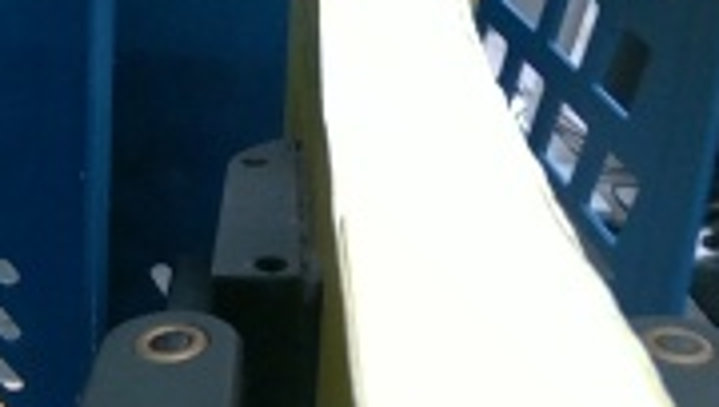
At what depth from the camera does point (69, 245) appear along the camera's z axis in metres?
0.21

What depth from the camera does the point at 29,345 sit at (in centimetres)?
22.9

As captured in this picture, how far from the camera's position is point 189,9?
0.635 feet

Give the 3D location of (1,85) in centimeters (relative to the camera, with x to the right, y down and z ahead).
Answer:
(-7.9, -2.6, 18.8)

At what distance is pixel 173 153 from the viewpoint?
0.693 feet

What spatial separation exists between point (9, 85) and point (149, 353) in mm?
134

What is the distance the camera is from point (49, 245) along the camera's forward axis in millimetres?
213

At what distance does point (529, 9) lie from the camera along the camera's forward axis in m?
0.18

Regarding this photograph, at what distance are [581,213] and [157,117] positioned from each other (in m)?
0.10

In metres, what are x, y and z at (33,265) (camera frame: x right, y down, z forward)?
(-0.082, 0.016, 0.215)

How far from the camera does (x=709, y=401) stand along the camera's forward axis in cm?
7.2

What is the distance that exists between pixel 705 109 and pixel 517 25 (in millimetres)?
60

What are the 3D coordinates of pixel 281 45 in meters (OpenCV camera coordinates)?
(-0.018, -0.037, 0.202)

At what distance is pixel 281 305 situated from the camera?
0.09 metres

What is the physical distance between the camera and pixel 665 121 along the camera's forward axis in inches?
5.11
